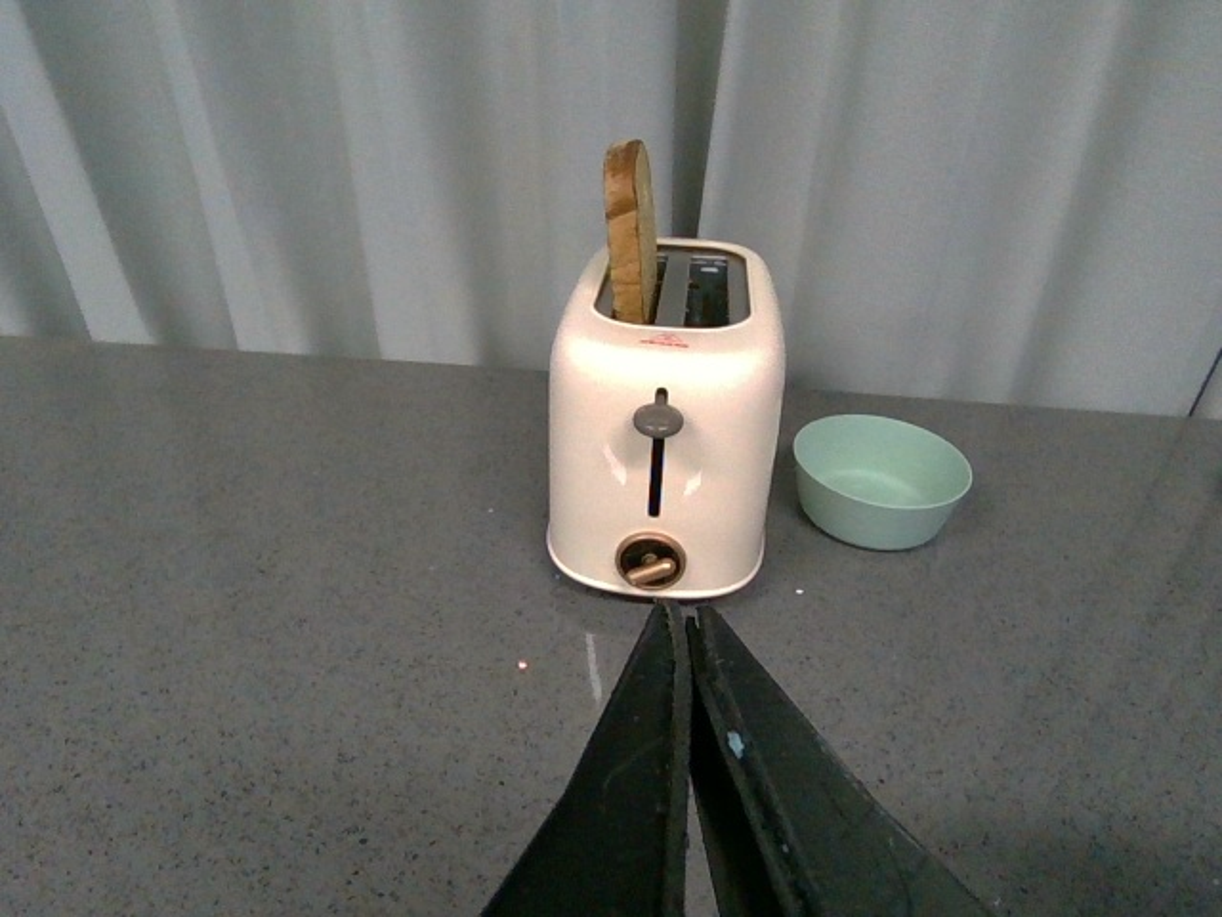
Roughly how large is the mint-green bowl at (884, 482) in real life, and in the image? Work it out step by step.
Real span ≈ 11.4 cm
Edge pixels: (799, 482), (970, 482)
Span in pixels = 970 - 799 = 171 px
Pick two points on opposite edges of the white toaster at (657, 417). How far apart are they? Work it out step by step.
Real span ≈ 11.9 cm
Edge pixels: (550, 416), (777, 419)
Span in pixels = √((777 - 550)² + (419 - 416)²) = 227 px
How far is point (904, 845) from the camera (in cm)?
6.1
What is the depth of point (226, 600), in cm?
45.3
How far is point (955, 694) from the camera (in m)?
0.402
